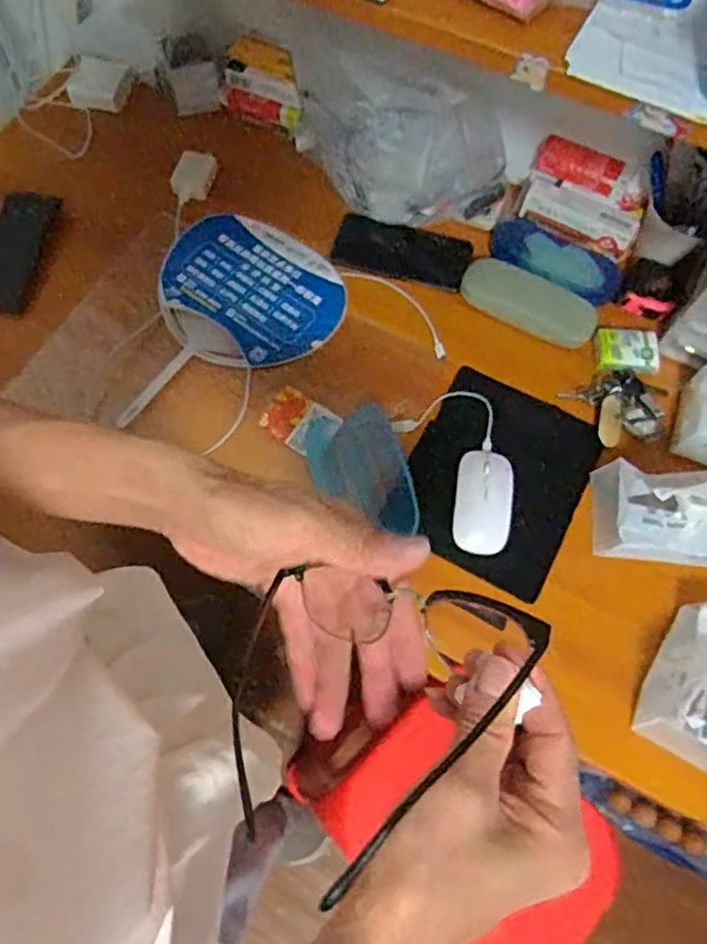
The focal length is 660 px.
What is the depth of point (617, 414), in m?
0.717
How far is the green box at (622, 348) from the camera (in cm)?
74.5
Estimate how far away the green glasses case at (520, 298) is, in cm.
77.1
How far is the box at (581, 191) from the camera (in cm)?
77.2
